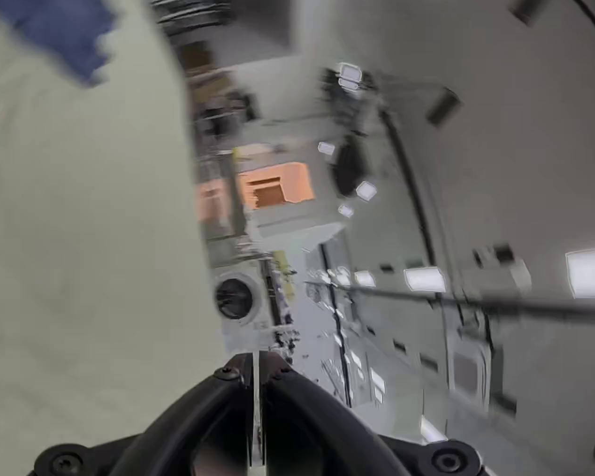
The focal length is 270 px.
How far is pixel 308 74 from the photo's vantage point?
5.506 m

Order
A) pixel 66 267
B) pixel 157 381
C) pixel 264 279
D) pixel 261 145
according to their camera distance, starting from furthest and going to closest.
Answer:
pixel 261 145
pixel 264 279
pixel 157 381
pixel 66 267

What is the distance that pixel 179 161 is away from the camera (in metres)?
0.911

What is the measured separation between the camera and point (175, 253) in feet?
2.377

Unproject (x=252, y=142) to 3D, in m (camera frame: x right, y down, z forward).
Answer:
(-1.202, -2.628, 6.980)

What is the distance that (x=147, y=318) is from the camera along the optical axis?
470mm

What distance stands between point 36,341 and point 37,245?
11.6 cm

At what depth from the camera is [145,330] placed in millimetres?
451

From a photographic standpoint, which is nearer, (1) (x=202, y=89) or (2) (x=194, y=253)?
(2) (x=194, y=253)

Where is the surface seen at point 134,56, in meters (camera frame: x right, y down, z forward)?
(-0.435, -0.519, 0.536)

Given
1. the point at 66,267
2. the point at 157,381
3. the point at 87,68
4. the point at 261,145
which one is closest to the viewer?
the point at 66,267

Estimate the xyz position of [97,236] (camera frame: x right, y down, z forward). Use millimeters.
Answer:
(-321, -3, 350)

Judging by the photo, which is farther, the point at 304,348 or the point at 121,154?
the point at 304,348

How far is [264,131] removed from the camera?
6.983m

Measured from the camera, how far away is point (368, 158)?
630.6 centimetres

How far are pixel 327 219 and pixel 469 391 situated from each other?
5.459 m

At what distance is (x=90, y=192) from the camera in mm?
342

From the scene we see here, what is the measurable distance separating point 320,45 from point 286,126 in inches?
104.47

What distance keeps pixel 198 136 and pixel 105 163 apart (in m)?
4.445

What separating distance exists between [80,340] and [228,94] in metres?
6.532

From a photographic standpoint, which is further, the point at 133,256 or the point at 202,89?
the point at 202,89

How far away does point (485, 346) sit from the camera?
9.723 feet

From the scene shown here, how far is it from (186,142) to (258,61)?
5024mm
